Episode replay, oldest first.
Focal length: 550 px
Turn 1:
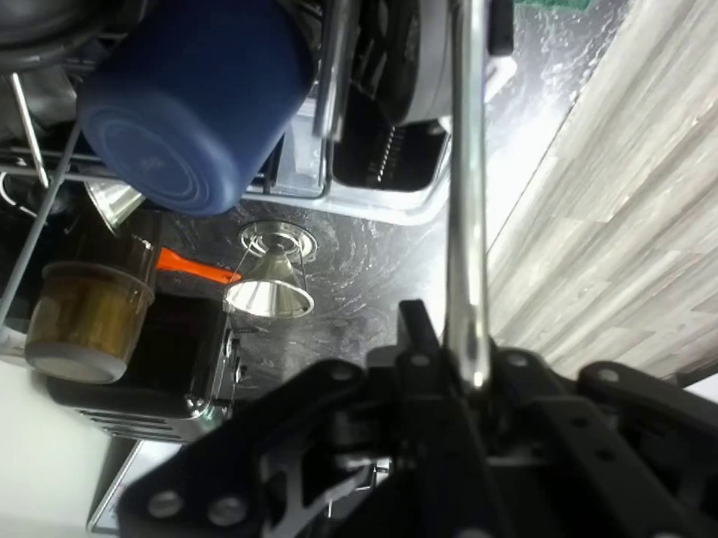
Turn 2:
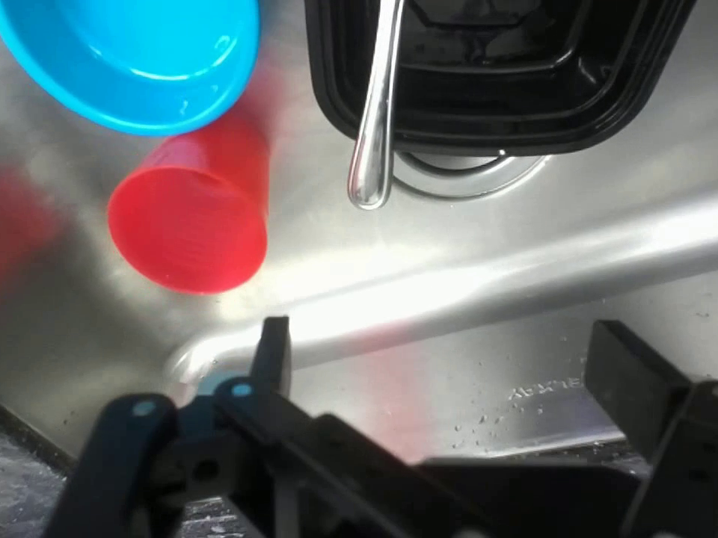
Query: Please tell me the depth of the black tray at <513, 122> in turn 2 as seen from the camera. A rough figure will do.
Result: approx. 10 inches
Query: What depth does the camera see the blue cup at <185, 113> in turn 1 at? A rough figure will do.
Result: approx. 9 inches
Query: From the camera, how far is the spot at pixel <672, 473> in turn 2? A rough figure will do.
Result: approx. 3 inches
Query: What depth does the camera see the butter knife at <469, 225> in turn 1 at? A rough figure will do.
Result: approx. 6 inches
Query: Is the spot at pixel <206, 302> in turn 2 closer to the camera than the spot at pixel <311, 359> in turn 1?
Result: yep
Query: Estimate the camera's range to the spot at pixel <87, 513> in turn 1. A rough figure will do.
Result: approx. 41 inches
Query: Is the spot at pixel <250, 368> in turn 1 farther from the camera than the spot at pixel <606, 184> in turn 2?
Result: yep
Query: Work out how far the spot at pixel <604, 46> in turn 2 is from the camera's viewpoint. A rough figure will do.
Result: approx. 10 inches
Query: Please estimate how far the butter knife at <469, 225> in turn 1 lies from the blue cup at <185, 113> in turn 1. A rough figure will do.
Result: approx. 6 inches
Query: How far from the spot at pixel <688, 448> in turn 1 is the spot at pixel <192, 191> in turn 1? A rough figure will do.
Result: approx. 9 inches
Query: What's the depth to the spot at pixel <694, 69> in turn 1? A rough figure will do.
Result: approx. 58 inches
